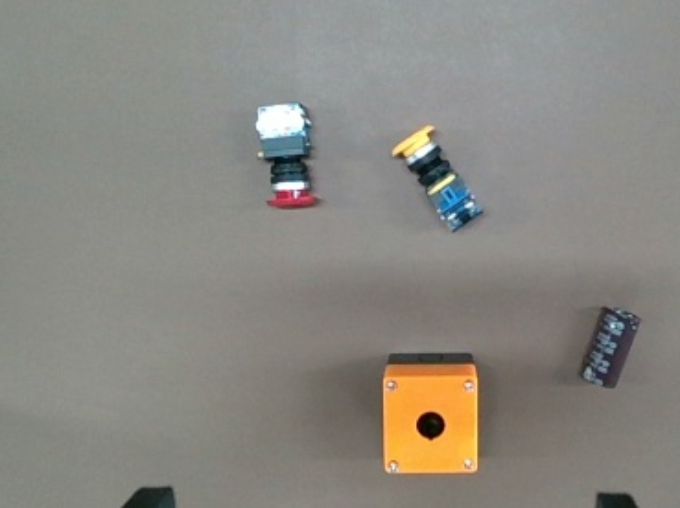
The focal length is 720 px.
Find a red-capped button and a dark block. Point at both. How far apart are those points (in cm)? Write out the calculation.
Red-capped button: at (282, 159), depth ~ 55.0 cm
Dark block: at (610, 345), depth ~ 57.4 cm
Difference across the image ~ 29.7 cm
Depth difference = 57.4 - 55.0 = 2.4 cm
Total distance = sqrt(difference across the image**2 + depth difference**2) = sqrt(29.7**2 + 2.4**2) = 29.8 cm
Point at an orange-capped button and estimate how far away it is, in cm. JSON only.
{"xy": [439, 175], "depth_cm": 54.9}
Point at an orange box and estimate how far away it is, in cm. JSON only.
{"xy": [430, 416], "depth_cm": 55.5}
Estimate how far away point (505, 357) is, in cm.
60.3
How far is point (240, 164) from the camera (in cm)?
57.5
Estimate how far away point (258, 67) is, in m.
0.56
